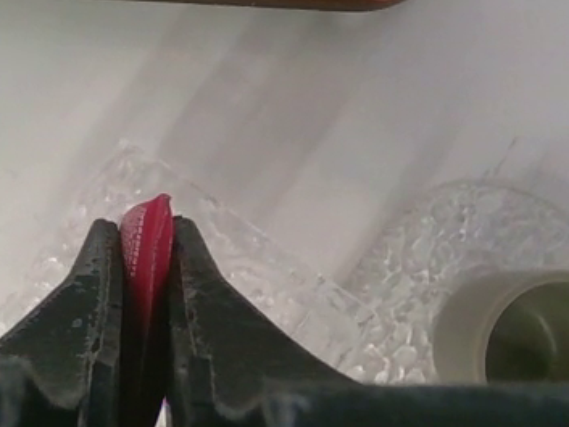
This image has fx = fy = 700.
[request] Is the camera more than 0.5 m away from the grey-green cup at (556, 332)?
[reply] Nope
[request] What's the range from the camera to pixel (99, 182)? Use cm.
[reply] 28.7 cm
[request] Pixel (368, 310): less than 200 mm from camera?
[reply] Nope
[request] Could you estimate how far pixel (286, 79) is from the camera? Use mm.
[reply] 308 mm
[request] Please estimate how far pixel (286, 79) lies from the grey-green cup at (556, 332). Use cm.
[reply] 14.9 cm
